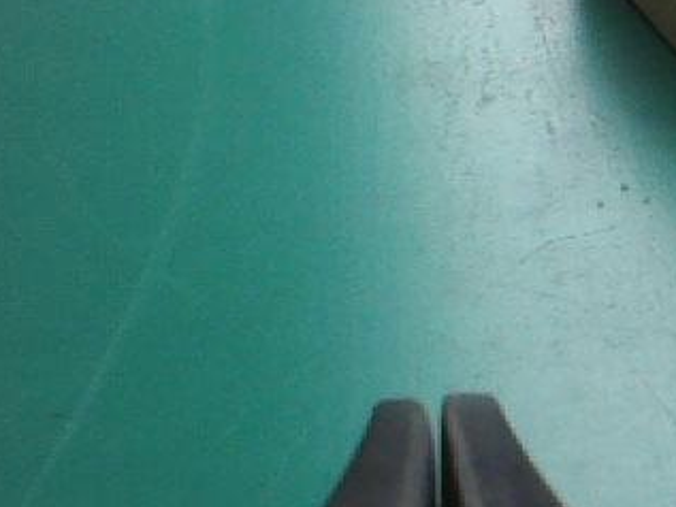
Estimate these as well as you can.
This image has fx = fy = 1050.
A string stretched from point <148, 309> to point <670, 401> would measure 0.18 metres.
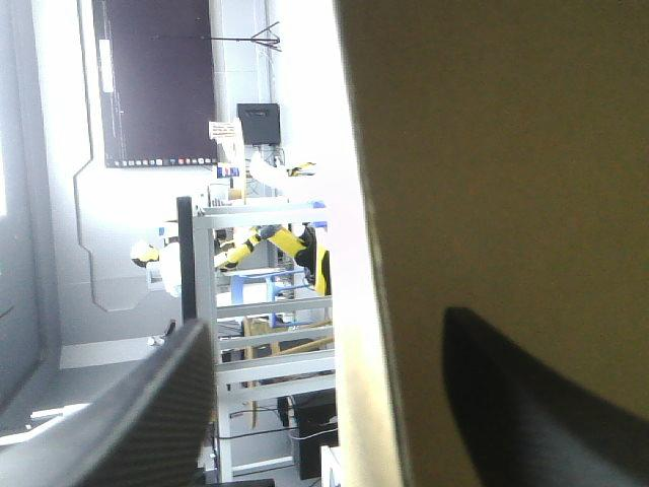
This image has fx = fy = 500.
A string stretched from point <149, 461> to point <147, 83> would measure 4.54 metres.
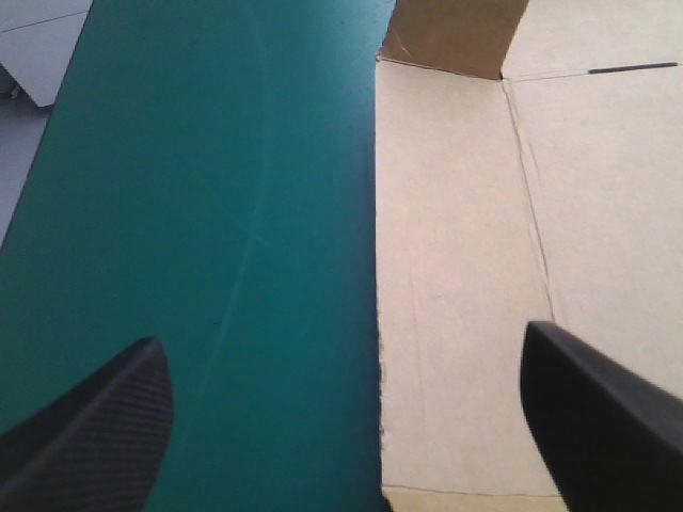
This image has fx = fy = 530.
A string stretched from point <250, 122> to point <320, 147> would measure 0.07 metres.
